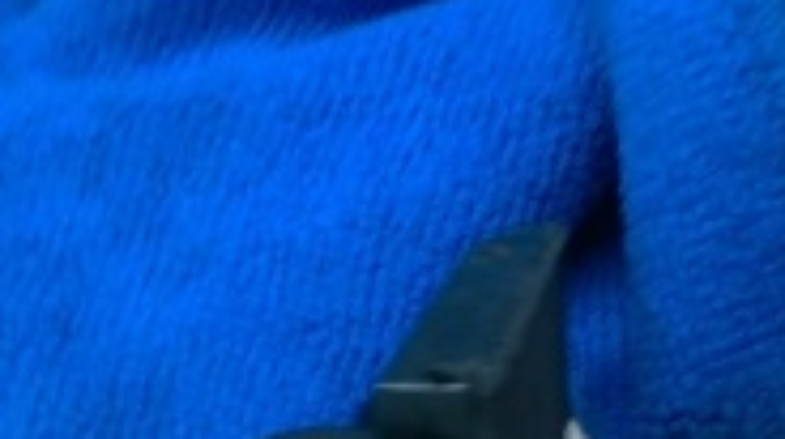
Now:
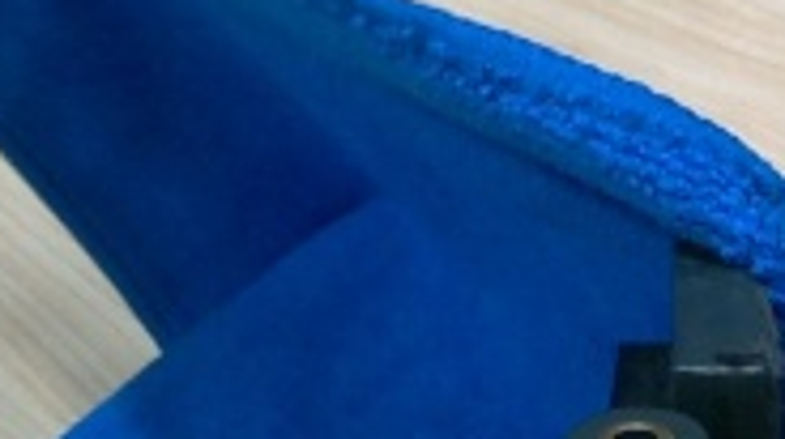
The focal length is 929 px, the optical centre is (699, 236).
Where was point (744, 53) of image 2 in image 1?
out of view
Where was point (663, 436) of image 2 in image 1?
on the gripper
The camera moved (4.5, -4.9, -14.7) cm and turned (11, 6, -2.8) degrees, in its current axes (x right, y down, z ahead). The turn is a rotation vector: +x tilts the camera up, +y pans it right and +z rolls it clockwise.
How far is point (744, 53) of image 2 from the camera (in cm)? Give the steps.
Same point in image 1: out of view, so can't triangulate
Depth ≈ 42.8 cm
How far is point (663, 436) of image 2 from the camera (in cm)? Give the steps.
Same point in image 1: it moves with the camera, so can't triangulate
Depth ≈ 6.9 cm
